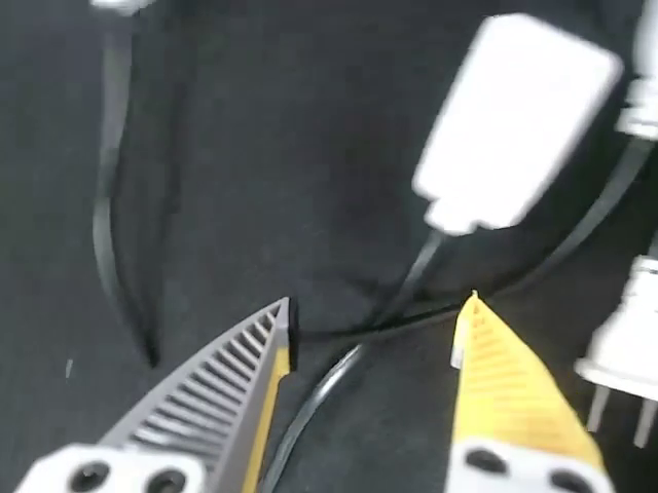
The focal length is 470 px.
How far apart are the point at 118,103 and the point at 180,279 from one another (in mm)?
67

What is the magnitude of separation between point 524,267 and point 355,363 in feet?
0.210

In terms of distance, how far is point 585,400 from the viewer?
0.483ft

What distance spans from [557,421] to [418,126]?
0.309 ft

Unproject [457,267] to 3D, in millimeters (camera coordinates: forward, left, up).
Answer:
(151, -45, -9)

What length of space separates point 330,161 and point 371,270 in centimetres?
3.9

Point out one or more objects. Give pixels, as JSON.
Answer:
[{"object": "thin black cord", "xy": [417, 272]}]

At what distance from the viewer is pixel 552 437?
8.0cm

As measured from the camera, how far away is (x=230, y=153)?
0.162 metres

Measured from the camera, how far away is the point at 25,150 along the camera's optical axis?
0.592 feet

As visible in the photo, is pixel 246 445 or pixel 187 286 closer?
pixel 246 445

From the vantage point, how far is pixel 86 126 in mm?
173

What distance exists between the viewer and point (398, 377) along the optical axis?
160 millimetres

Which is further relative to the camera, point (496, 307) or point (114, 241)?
point (114, 241)

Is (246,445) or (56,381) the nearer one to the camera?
(246,445)

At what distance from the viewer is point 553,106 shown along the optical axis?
116 mm

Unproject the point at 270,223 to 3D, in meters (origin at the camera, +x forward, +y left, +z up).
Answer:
(0.163, 0.016, 0.006)

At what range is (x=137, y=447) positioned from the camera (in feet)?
0.262
